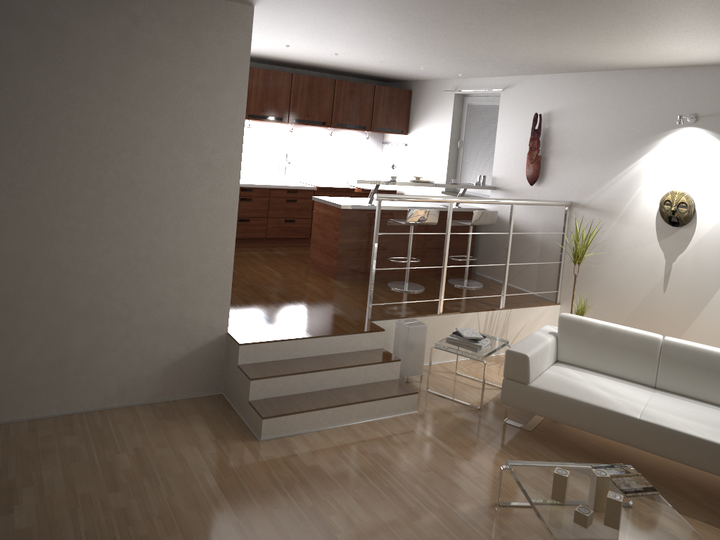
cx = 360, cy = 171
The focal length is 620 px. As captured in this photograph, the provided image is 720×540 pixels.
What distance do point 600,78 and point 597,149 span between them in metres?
0.69

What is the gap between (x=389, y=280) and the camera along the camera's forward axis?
21.7ft

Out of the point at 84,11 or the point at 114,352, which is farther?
the point at 114,352

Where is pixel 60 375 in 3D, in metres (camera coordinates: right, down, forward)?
(-1.91, 1.30, 3.93)

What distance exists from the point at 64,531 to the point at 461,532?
1918 mm

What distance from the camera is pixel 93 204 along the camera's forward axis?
3934mm

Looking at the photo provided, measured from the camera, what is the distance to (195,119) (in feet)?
13.8

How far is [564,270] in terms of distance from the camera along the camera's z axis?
625 cm

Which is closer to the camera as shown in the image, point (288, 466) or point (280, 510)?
point (280, 510)

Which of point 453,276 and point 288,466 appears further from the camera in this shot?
point 453,276

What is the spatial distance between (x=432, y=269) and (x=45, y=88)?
15.0 feet

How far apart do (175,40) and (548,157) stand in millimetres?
4084

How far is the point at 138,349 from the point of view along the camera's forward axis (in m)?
4.16

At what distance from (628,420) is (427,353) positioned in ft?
6.38

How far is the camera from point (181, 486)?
3299mm

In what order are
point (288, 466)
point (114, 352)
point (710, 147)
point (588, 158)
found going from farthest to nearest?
point (588, 158), point (710, 147), point (114, 352), point (288, 466)

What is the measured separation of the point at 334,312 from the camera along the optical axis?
522 cm

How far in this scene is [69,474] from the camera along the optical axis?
3314 mm

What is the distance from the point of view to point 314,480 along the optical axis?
137 inches

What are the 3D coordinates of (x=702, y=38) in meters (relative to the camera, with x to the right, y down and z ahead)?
(2.24, -0.87, 4.04)

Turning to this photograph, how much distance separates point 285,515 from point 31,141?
258 cm

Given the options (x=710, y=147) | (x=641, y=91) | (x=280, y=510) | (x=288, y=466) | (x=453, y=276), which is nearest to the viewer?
(x=280, y=510)

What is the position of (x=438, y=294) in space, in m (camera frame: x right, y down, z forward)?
(0.78, 1.23, 6.16)
